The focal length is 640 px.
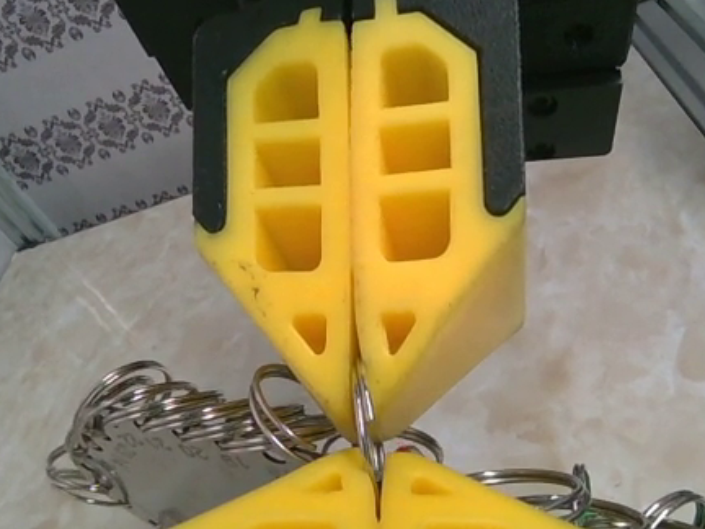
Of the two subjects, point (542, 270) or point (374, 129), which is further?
point (542, 270)

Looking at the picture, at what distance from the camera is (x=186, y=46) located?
13.3cm

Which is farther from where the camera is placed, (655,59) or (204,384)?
(655,59)

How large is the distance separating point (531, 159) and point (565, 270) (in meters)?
0.29

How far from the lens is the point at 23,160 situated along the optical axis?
2.540 ft

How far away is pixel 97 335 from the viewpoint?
57.9cm

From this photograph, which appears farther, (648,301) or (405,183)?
(648,301)

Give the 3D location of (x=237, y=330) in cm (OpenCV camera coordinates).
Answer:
(-9.0, 5.2, 50.9)

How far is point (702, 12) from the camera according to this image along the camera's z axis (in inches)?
22.54

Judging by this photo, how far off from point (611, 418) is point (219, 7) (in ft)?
0.98

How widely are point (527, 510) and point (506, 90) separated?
0.06 m

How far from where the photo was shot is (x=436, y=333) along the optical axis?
0.295 ft

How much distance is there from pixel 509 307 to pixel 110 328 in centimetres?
53.2

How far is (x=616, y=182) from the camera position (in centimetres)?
46.2

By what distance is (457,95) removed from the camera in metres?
0.09

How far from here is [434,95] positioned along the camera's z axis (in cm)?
10.2

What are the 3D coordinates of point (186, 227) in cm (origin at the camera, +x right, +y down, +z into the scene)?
(-16.7, -3.7, 65.4)

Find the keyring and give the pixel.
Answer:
(364, 423)
